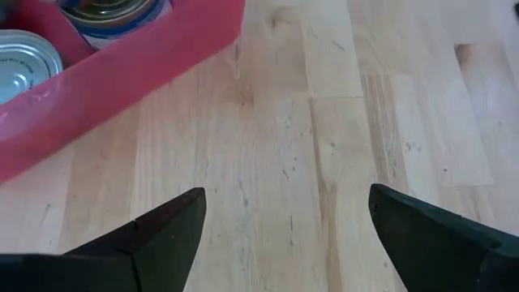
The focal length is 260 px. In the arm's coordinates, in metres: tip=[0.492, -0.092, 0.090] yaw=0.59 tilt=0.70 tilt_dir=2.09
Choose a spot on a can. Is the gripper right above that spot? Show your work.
Can: at (31, 64)
Spot straight below the gripper: (269, 216)
Gap right in the picture ≈ -0.170 m
Gap up in the picture ≈ 0.100 m
Picture right, in the arm's axes = (cos(yaw), sin(yaw)) = (cos(0.59), sin(0.59)) = (0.831, 0.556)
Picture up, in the arm's axes = (-sin(yaw), cos(yaw)) = (-0.556, 0.831)
Move = gap right × picture right + gap up × picture up = -0.170 × (0.831, 0.556) + 0.100 × (-0.556, 0.831) = (-0.197, -0.011) m
Target = tip + move = (0.492, -0.092) + (-0.197, -0.011) = (0.295, -0.103) m
Distance to move = √((-0.197)² + (-0.011)²) = 0.197 m
Lined up (within 0.02 m)? 0.197 ≥ 0.02, so no
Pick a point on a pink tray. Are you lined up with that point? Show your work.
Pink tray: at (112, 75)
Spot straight below the gripper: (269, 216)
Gap right in the picture ≈ -0.107 m
Gap up in the picture ≈ 0.085 m
Picture right, in the arm's axes = (cos(yaw), sin(yaw)) = (cos(0.59), sin(0.59)) = (0.831, 0.556)
Picture up, in the arm's axes = (-sin(yaw), cos(yaw)) = (-0.556, 0.831)
Move = gap right × picture right + gap up × picture up = -0.107 × (0.831, 0.556) + 0.085 × (-0.556, 0.831) = (-0.136, 0.011) m
Target = tip + move = (0.492, -0.092) + (-0.136, 0.011) = (0.356, -0.081) m
Distance to move = √((-0.136)² + 0.011²) = 0.136 m
Lined up (within 0.02 m)? 0.136 ≥ 0.02, so no
